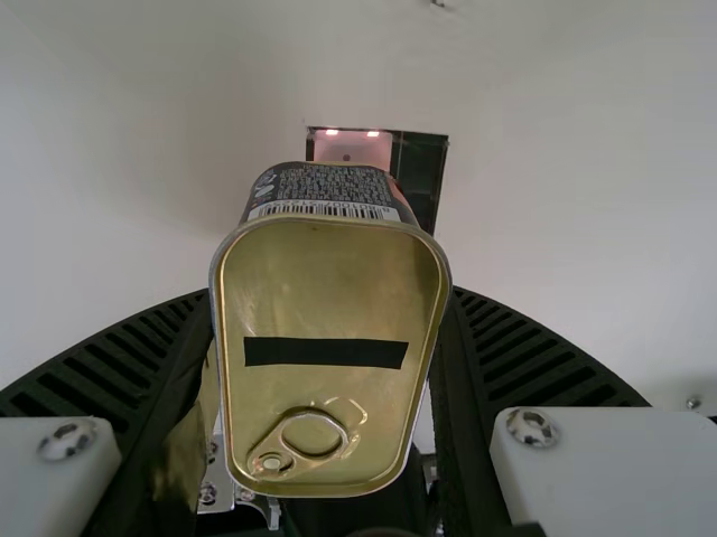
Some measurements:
### What's the depth to the gold tin at pixel [332, 291], in millimeters? Leave out the unit.
105

### Would you say the spot at pixel [390, 95] or the spot at pixel [633, 242] is farther from the camera?
spot at pixel [633, 242]

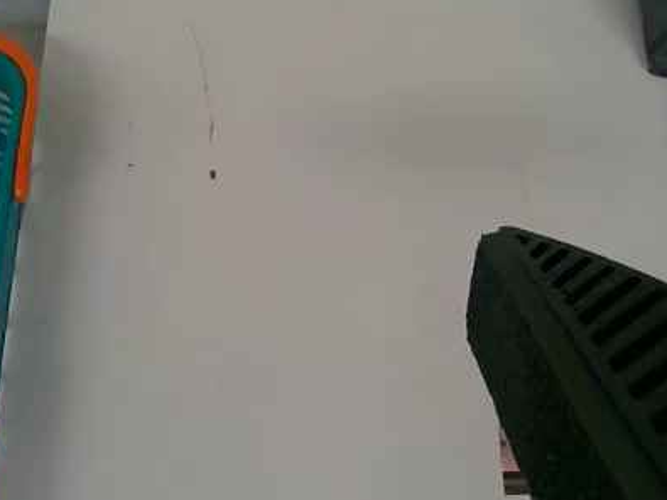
### What's the depth to the spot at pixel [46, 124], in millimeters? Leave out the unit.
449

